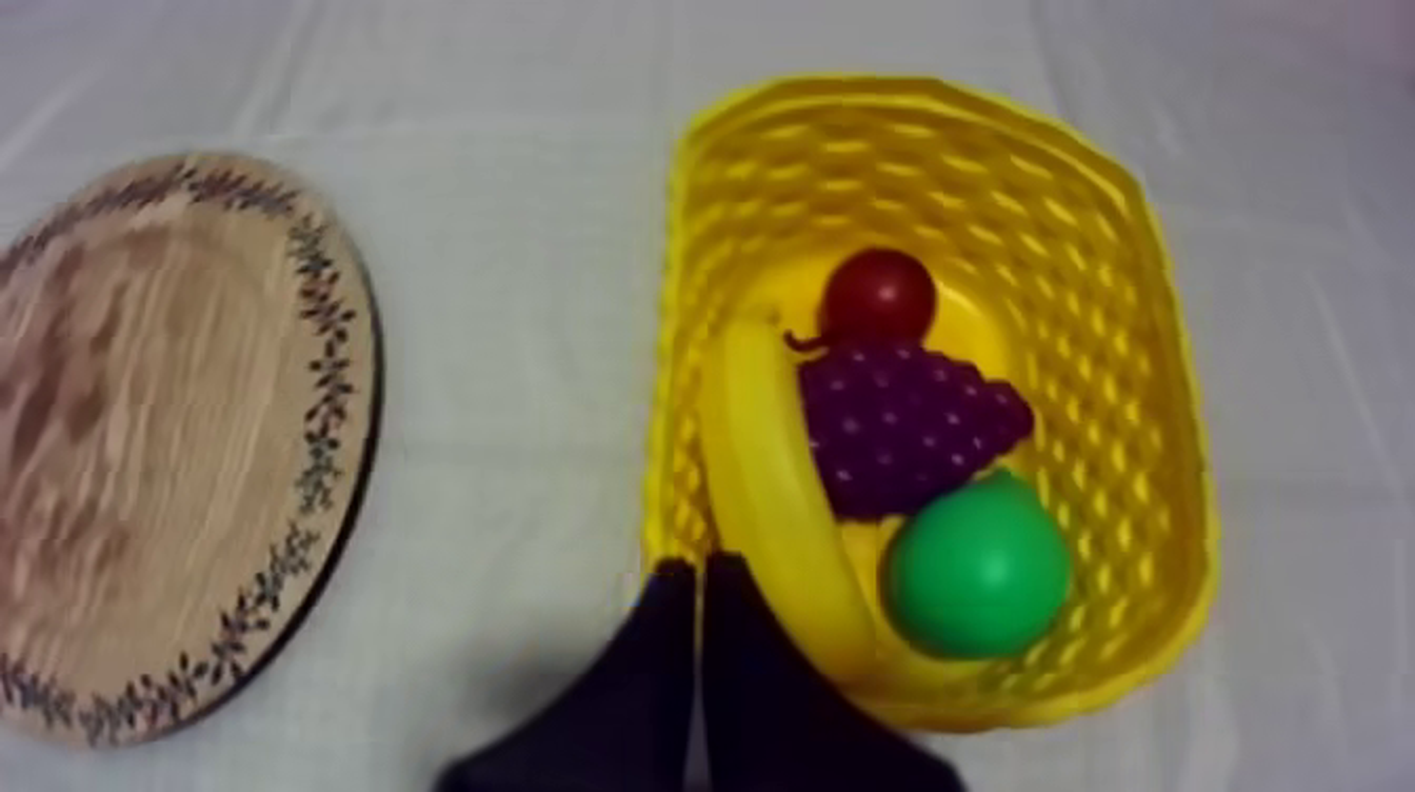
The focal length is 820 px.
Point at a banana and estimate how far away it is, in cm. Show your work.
Location: (773, 515)
Opposite edges: (717, 522), (821, 489)
Size in pixels = sqrt((821 - 717)**2 + (522 - 489)**2) = 109 px
True size ~ 3.4 cm
Depth = focal length * true size / size in pixels = 820 * 3.4 / 109 = 25.6 cm
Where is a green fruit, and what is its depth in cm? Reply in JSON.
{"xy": [980, 557], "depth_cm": 25.2}
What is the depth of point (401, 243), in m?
0.349
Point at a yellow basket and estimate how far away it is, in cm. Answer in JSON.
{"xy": [832, 165], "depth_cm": 31.2}
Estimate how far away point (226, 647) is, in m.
0.261
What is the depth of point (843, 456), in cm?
28.3
